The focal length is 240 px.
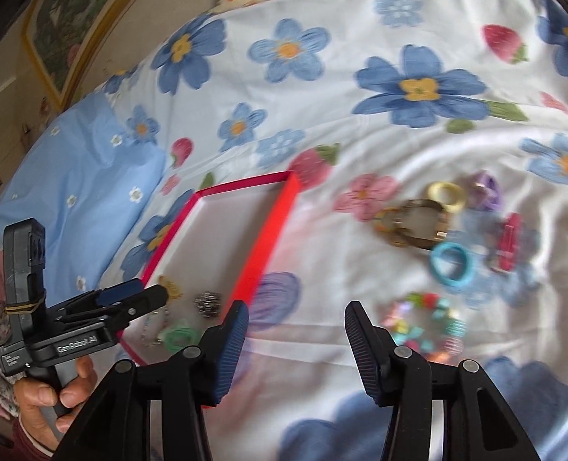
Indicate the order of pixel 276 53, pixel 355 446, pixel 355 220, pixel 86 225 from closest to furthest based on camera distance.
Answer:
pixel 355 446 < pixel 355 220 < pixel 276 53 < pixel 86 225

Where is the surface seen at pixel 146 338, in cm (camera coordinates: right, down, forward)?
(-19.3, 14.7, 27.4)

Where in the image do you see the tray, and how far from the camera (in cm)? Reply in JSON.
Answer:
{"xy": [266, 241], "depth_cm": 25.3}

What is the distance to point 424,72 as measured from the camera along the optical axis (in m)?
0.366

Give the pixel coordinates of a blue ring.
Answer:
(453, 266)

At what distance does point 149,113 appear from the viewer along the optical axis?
643 mm

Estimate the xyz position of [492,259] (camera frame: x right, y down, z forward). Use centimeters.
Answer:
(17.6, 2.2, 14.8)

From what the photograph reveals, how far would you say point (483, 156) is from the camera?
21.1 cm

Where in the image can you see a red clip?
[508, 241]

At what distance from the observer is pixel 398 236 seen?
0.215 meters

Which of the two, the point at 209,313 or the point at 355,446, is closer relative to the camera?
the point at 355,446

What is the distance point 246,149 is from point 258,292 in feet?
1.252

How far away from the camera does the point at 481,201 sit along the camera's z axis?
6.98 inches

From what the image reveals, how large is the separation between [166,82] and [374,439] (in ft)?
2.698

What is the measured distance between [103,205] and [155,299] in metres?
0.619

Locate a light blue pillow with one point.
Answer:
(80,186)

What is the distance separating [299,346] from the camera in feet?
0.588

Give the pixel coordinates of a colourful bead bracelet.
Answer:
(427, 323)

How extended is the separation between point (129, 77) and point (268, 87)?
575 mm

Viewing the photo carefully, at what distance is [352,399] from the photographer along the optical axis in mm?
129

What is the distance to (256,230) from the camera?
0.306 meters

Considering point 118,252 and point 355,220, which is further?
point 118,252
